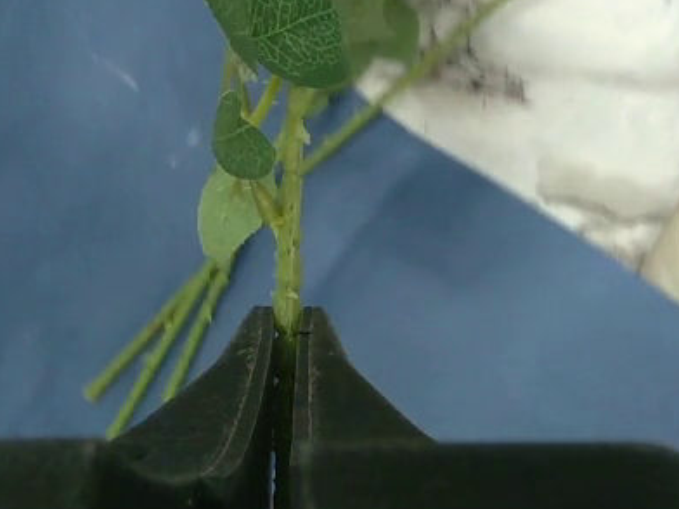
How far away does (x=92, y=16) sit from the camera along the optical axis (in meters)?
0.371

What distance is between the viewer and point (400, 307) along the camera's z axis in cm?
30.1

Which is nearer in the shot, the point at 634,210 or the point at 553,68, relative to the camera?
the point at 634,210

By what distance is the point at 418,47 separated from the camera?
0.331 meters

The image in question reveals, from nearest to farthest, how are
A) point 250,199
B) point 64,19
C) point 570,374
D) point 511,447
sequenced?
point 511,447 → point 250,199 → point 570,374 → point 64,19

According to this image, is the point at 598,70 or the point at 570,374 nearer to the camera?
the point at 570,374

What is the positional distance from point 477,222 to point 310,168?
0.269ft

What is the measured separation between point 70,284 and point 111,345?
4.0 cm

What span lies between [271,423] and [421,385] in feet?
0.681

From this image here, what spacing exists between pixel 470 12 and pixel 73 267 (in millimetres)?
233

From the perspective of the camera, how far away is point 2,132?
364 millimetres

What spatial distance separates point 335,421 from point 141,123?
0.974 ft

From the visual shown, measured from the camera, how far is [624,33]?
31.5 centimetres

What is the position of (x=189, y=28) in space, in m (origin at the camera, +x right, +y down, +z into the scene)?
(-0.080, -0.121, 0.358)

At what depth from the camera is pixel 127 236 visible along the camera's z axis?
33.4 cm

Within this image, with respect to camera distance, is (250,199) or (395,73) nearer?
(250,199)

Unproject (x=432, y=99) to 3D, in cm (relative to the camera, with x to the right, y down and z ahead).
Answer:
(4.4, -7.4, 32.4)

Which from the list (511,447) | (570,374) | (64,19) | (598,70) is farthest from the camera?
(64,19)

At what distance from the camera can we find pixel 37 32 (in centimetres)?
37.6

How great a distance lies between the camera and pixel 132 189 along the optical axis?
0.340 metres

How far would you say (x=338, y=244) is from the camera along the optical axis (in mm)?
313

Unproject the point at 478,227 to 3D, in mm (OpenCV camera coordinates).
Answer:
(61, -12, 302)

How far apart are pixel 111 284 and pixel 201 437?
0.268 metres
